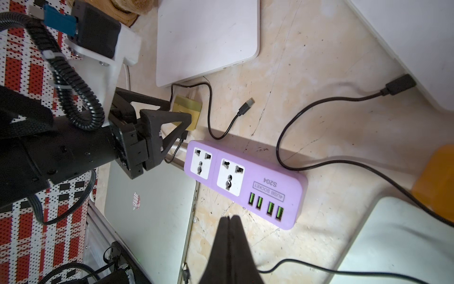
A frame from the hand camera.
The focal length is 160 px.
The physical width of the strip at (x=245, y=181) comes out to 3.0 inches.
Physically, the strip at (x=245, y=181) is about 5.8 inches in length.
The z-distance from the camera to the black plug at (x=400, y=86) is 5.0 inches.
